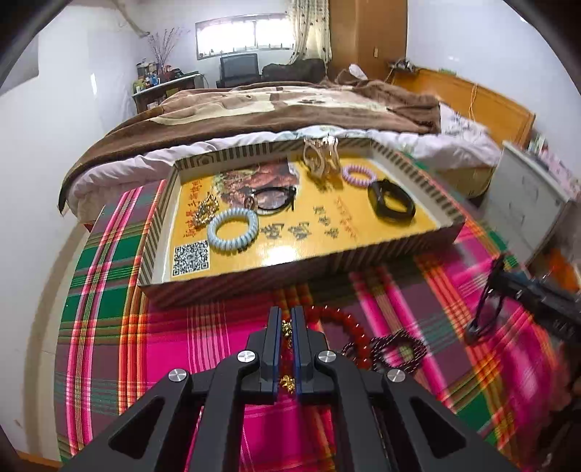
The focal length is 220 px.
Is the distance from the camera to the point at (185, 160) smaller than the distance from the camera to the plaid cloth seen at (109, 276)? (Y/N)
N
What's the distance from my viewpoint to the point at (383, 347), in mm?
The point at (383, 347) sits about 142 millimetres away.
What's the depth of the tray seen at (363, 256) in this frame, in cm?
Approximately 17.5 centimetres.
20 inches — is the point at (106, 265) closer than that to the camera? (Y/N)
Y
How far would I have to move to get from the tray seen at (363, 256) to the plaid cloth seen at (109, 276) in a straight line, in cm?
It comes to 25.9 centimetres.
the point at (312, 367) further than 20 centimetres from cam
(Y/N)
N
